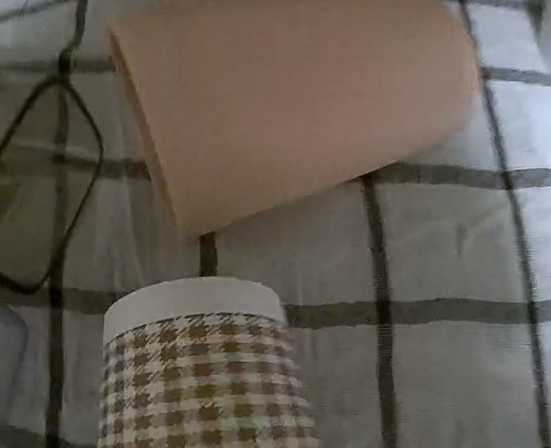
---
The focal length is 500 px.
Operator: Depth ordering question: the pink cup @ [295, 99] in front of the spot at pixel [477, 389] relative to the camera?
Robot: Yes.
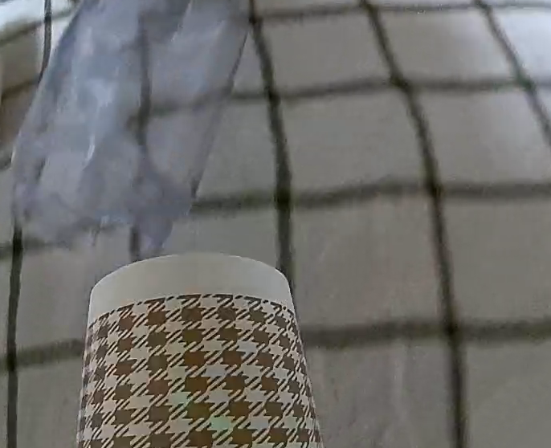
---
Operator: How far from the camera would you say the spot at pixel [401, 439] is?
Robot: 148 mm.
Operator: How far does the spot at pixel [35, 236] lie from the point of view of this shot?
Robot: 201 mm.
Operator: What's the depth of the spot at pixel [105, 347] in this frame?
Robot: 92 mm.
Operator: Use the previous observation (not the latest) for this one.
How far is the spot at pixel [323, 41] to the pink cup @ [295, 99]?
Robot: 19 mm.
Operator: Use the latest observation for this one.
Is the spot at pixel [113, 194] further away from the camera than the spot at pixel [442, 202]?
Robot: No.
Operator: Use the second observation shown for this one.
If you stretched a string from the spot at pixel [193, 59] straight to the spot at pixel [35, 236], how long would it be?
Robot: 107 mm.
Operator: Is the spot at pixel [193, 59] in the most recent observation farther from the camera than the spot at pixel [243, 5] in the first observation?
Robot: Yes.
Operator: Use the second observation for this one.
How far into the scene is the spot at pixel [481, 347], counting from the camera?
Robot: 156 mm.
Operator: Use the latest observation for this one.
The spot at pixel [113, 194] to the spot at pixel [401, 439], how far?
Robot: 120 mm.
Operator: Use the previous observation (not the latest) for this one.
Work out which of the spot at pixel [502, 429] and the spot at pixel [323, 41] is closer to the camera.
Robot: The spot at pixel [323, 41].
